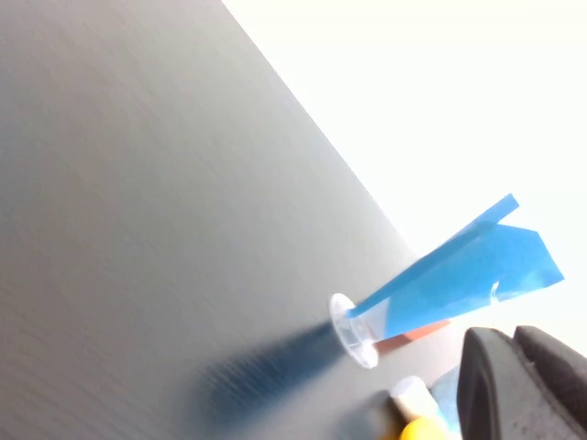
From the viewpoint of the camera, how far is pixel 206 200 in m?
0.28

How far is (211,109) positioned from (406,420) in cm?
23.5

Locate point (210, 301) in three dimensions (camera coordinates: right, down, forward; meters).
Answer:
(-0.036, 0.031, 0.235)

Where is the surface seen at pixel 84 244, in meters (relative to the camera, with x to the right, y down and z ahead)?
(-0.070, 0.006, 0.187)

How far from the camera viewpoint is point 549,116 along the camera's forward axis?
62.0 cm

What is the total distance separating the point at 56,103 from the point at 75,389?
0.385ft

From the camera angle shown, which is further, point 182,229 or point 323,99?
point 323,99

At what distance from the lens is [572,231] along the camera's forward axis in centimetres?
70.6

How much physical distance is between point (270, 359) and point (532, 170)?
51.2 cm

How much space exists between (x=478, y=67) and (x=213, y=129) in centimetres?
35.8

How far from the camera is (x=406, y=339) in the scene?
47.6 centimetres

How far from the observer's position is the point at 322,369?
0.30m

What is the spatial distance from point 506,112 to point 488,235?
35.5cm

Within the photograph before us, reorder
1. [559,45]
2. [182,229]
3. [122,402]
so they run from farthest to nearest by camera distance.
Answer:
[559,45]
[182,229]
[122,402]

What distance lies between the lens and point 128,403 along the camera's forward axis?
166 mm

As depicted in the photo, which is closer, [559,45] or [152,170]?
[152,170]

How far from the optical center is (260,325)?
263 mm

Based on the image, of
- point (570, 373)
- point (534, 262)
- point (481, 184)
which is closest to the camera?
point (570, 373)

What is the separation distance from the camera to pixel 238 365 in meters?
0.23

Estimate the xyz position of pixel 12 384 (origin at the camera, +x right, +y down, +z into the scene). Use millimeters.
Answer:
(-69, 38, 136)

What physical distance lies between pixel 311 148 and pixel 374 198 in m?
0.16

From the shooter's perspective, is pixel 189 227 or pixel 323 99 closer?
pixel 189 227

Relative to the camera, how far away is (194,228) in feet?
0.85
